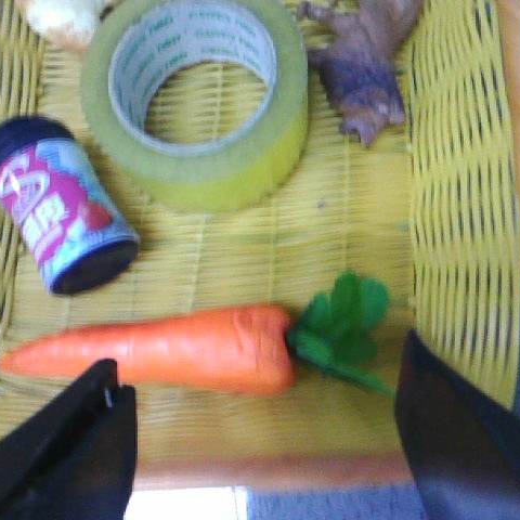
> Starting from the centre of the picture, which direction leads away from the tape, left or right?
Right
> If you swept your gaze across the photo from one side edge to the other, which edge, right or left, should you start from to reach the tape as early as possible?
Left
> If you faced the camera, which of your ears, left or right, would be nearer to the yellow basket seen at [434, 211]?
Left
